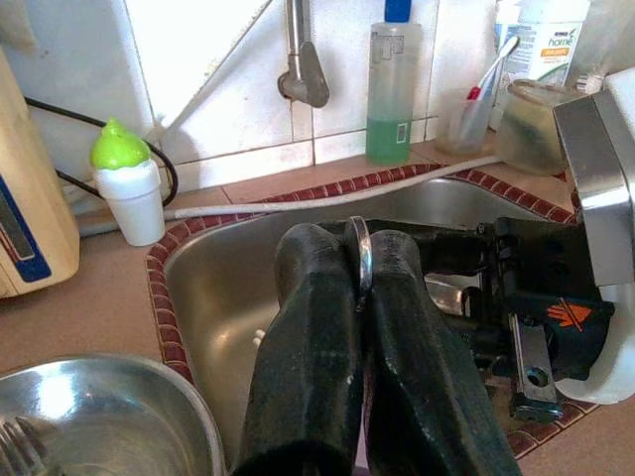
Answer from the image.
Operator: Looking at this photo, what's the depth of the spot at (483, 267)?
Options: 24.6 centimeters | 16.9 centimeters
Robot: 16.9 centimeters
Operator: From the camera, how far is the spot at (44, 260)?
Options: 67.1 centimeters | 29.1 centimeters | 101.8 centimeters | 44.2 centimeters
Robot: 29.1 centimeters
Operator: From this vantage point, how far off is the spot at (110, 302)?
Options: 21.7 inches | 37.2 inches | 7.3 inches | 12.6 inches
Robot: 12.6 inches
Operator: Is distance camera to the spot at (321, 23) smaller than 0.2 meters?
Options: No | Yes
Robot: No
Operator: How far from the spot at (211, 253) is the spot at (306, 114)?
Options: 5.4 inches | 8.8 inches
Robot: 8.8 inches
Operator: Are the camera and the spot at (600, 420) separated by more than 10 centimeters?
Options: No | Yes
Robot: Yes
